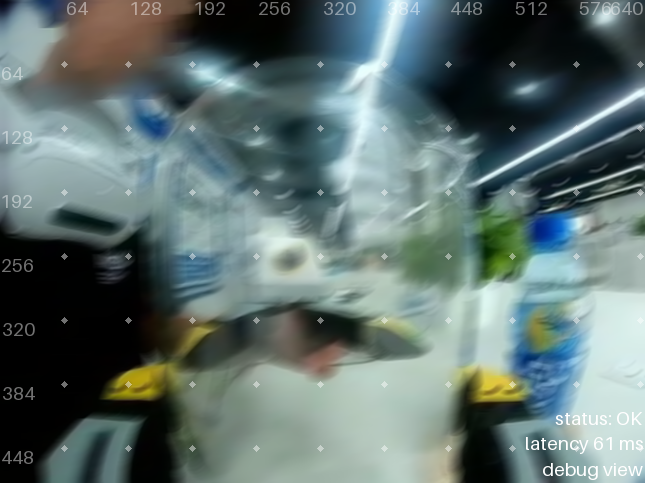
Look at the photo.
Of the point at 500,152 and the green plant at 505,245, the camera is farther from the point at 500,152.
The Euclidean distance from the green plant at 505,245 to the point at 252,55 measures 2.59 m.
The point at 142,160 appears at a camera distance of 1.53 m.
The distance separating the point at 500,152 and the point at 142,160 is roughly 4.74 m.
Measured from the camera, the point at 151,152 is 1.67 m away.
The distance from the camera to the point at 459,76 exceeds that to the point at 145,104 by 0.57 m.
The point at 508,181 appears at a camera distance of 3.92 m.
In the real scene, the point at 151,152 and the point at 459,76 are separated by 3.17 m, point to point.
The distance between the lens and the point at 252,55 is 1.91 m.
